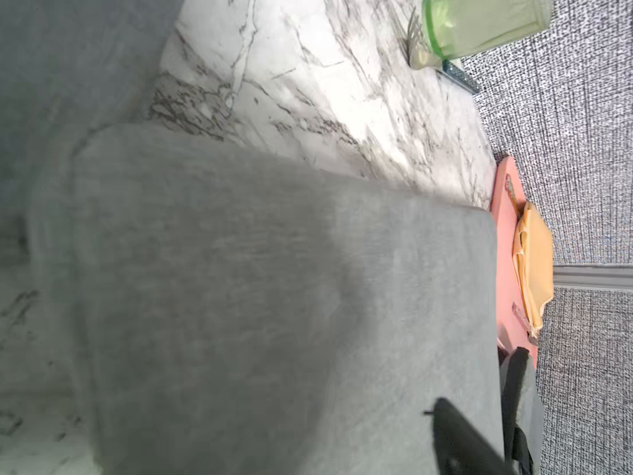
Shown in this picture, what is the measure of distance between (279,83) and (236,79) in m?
0.03

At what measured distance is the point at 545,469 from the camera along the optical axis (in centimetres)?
54.2

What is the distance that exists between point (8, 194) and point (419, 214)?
18.8 centimetres

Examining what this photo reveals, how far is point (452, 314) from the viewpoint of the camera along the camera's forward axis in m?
0.21

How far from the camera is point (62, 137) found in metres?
0.08

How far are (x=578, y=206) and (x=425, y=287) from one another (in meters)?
0.56

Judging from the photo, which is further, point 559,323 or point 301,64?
point 559,323

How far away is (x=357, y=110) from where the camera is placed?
0.710 ft

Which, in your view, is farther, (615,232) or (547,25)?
(615,232)

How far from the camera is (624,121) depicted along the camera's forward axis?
41.0 cm

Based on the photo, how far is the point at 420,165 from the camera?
28.1 centimetres

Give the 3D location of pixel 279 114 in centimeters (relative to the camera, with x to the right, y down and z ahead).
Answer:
(-2.0, -6.4, 16.5)

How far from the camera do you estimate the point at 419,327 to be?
0.17 meters

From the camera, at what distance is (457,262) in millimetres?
228

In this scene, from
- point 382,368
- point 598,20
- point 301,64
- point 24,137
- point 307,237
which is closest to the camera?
point 24,137

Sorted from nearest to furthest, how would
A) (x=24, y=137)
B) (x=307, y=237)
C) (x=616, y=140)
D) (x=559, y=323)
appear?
(x=24, y=137), (x=307, y=237), (x=616, y=140), (x=559, y=323)

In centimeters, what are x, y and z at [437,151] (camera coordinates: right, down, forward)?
(12.8, -8.4, 31.0)

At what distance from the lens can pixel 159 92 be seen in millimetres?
121

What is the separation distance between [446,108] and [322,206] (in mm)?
278

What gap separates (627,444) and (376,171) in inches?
27.17

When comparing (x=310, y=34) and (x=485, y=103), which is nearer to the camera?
(x=310, y=34)

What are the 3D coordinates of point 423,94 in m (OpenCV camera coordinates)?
(0.106, -0.133, 0.293)

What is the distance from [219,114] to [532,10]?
0.28 m
